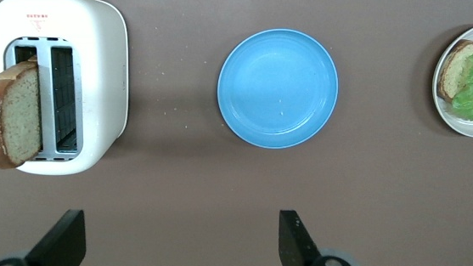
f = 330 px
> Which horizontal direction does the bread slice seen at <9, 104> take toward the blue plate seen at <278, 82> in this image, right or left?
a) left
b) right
b
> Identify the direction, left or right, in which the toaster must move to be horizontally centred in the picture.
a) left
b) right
b
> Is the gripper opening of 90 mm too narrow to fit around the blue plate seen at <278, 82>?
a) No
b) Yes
b
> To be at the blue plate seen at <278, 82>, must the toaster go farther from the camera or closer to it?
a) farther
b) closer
a
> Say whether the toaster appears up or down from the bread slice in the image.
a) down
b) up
b
